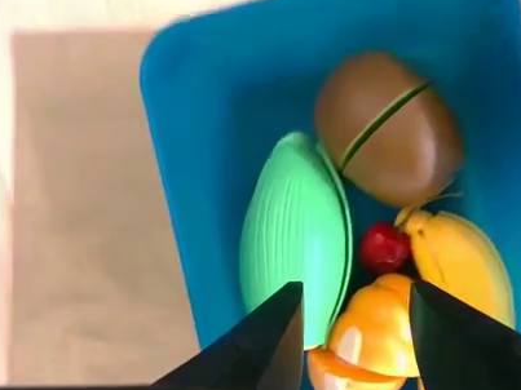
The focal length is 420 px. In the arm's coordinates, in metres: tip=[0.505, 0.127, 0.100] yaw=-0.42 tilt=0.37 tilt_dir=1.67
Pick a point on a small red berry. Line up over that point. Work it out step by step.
Small red berry: pixel (382, 246)
Where the gripper would land: (380, 261)
Error right in the picture ≈ 0.000 m
Error up in the picture ≈ 0.007 m
Picture right, in the arm's axes = (cos(yaw), sin(yaw)) = (cos(-0.42), sin(-0.42)) = (0.913, -0.408)
Picture up, in the arm's axes = (-sin(yaw), cos(yaw)) = (0.408, 0.913)
Move = error right × picture right + error up × picture up = 0.000 × (0.913, -0.408) + 0.007 × (0.408, 0.913) = (0.003, 0.006) m
Target = tip + move = (0.505, 0.127) + (0.003, 0.006) = (0.508, 0.133) m
Length of the move = √(0.003² + 0.006²) = 0.007 m
Lined up to begin with (within 0.02 m)? 0.007 < 0.02, so yes
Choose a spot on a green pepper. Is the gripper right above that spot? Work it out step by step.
Green pepper: pixel (294, 240)
Where the gripper would land: (380, 261)
Error right in the picture ≈ -0.032 m
Error up in the picture ≈ 0.011 m
Picture right, in the arm's axes = (cos(yaw), sin(yaw)) = (cos(-0.42), sin(-0.42)) = (0.913, -0.408)
Picture up, in the arm's axes = (-sin(yaw), cos(yaw)) = (0.408, 0.913)
Move = error right × picture right + error up × picture up = -0.032 × (0.913, -0.408) + 0.011 × (0.408, 0.913) = (-0.025, 0.023) m
Target = tip + move = (0.505, 0.127) + (-0.025, 0.023) = (0.480, 0.150) m
Length of the move = √((-0.025)² + 0.023²) = 0.034 m
Lined up (within 0.02 m)? 0.034 ≥ 0.02, so no
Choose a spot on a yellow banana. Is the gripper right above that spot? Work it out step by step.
Yellow banana: pixel (462, 257)
Where the gripper would land: (380, 261)
Error right in the picture ≈ 0.033 m
Error up in the picture ≈ 0.004 m
Picture right, in the arm's axes = (cos(yaw), sin(yaw)) = (cos(-0.42), sin(-0.42)) = (0.913, -0.408)
Picture up, in the arm's axes = (-sin(yaw), cos(yaw)) = (0.408, 0.913)
Move = error right × picture right + error up × picture up = 0.033 × (0.913, -0.408) + 0.004 × (0.408, 0.913) = (0.032, -0.010) m
Target = tip + move = (0.505, 0.127) + (0.032, -0.010) = (0.537, 0.117) m
Length of the move = √(0.032² + (-0.010)²) = 0.034 m
Lined up (within 0.02 m)? 0.034 ≥ 0.02, so no
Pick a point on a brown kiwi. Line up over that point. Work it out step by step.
Brown kiwi: pixel (391, 123)
Where the gripper would land: (380, 261)
Error right in the picture ≈ 0.005 m
Error up in the picture ≈ 0.054 m
Picture right, in the arm's axes = (cos(yaw), sin(yaw)) = (cos(-0.42), sin(-0.42)) = (0.913, -0.408)
Picture up, in the arm's axes = (-sin(yaw), cos(yaw)) = (0.408, 0.913)
Move = error right × picture right + error up × picture up = 0.005 × (0.913, -0.408) + 0.054 × (0.408, 0.913) = (0.027, 0.047) m
Target = tip + move = (0.505, 0.127) + (0.027, 0.047) = (0.532, 0.174) m
Length of the move = √(0.027² + 0.047²) = 0.054 m
Lined up to begin with (within 0.02 m)? 0.054 ≥ 0.02, so no
